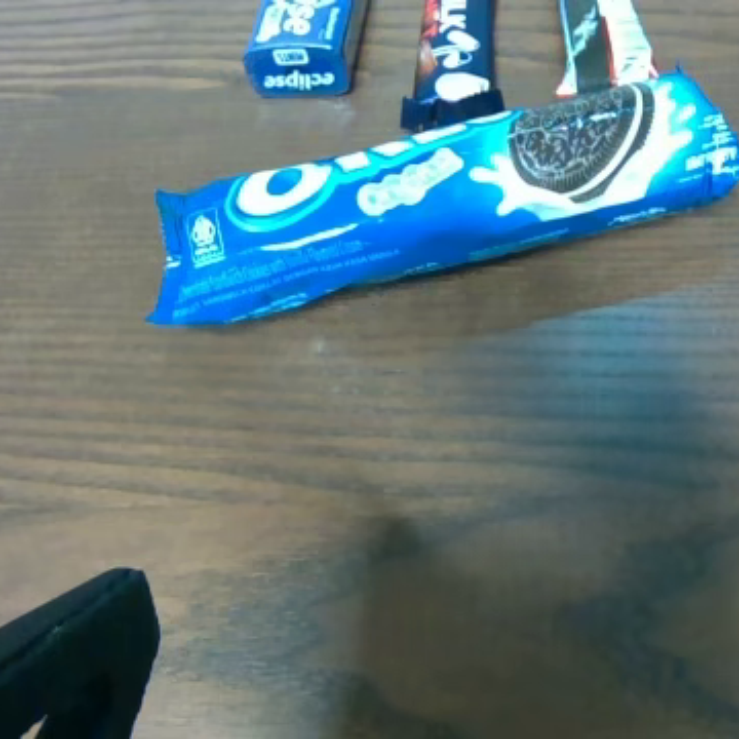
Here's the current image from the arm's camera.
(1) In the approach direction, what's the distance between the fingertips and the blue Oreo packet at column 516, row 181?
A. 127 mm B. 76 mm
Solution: A.
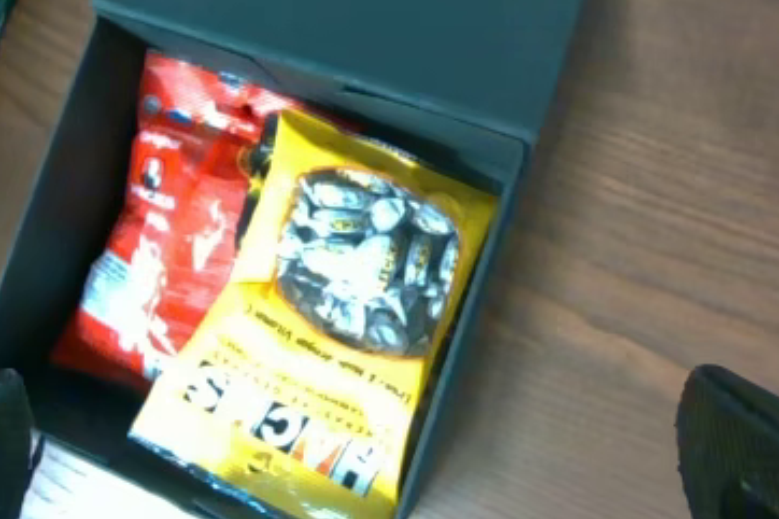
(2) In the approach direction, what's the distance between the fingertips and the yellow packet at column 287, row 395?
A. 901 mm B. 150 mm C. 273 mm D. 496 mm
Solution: B.
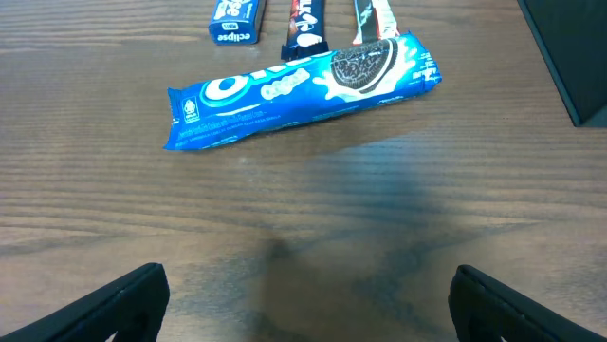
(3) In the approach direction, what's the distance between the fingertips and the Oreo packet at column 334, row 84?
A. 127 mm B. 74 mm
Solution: A.
